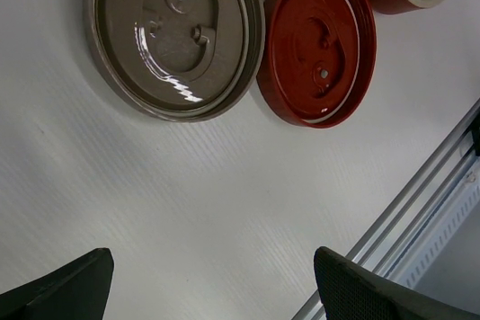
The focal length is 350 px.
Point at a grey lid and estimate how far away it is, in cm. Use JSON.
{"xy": [172, 45], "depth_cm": 22.0}
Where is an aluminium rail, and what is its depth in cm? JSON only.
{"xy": [383, 247], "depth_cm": 40.1}
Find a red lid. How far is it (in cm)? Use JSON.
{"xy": [315, 49], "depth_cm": 27.9}
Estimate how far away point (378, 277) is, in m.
0.107
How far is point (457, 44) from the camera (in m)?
0.386
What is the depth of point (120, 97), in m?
0.216
